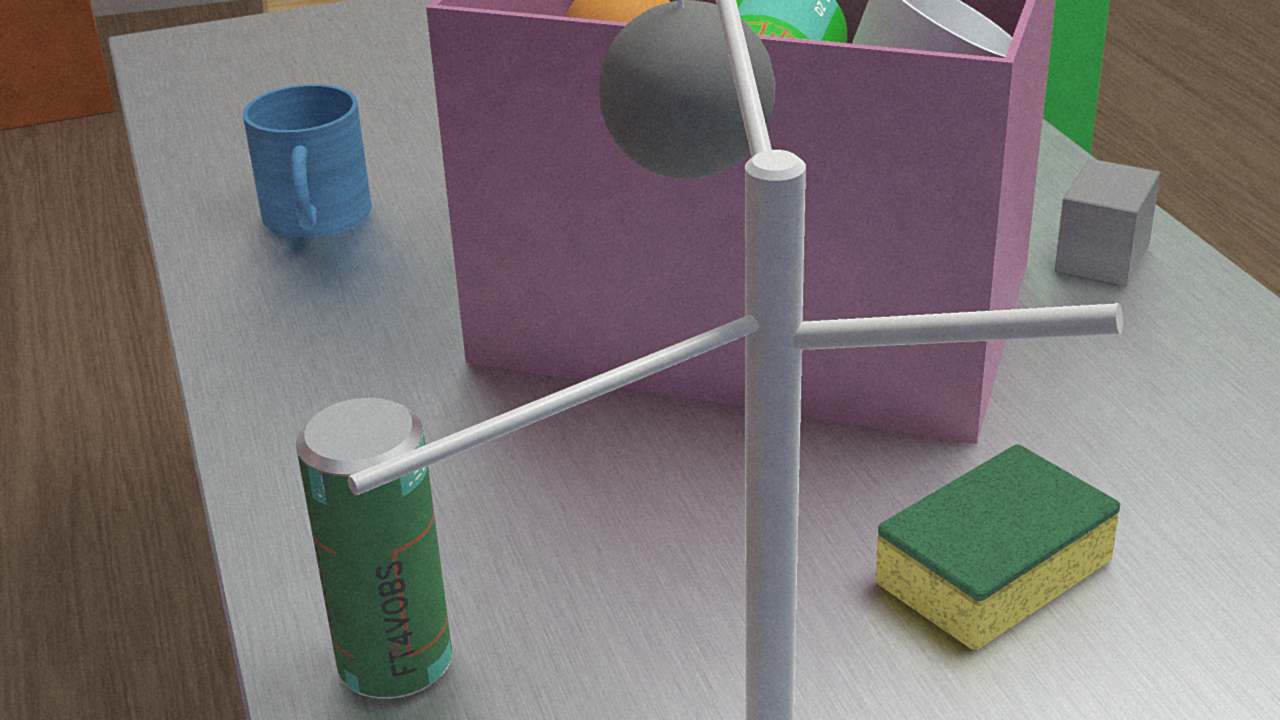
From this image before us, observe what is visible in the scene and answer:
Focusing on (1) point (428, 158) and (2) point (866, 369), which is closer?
(2) point (866, 369)

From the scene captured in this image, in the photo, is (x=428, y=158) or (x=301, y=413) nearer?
(x=301, y=413)

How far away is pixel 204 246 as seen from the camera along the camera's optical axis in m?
1.110

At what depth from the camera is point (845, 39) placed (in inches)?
38.12

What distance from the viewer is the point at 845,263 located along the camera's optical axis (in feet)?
2.827

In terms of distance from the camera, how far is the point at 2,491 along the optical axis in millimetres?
1958

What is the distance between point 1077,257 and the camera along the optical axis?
103.0 cm

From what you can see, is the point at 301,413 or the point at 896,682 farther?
the point at 301,413

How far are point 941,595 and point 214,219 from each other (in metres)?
0.608

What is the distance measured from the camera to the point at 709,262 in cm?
88.8

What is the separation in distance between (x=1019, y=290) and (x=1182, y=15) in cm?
223.1

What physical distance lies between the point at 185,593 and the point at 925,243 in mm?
1186

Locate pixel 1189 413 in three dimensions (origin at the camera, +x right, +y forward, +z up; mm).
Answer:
(301, 912, -29)

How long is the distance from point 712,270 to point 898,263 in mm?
101

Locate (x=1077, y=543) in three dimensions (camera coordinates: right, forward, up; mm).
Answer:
(205, 780, -86)

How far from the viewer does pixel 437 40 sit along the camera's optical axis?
2.850 ft

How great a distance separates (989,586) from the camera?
29.35 inches
